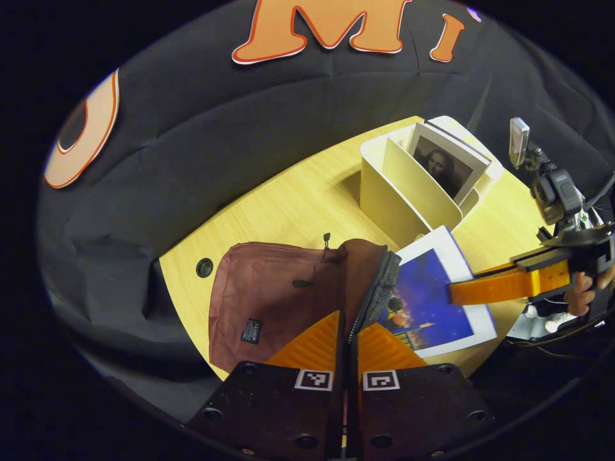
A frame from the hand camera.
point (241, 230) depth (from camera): 505 mm
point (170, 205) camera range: 374 mm
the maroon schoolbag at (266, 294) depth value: 339 mm
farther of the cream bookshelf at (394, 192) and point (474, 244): Point (474, 244)
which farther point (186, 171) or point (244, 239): Point (244, 239)
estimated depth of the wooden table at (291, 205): 521 mm
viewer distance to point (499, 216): 401 mm
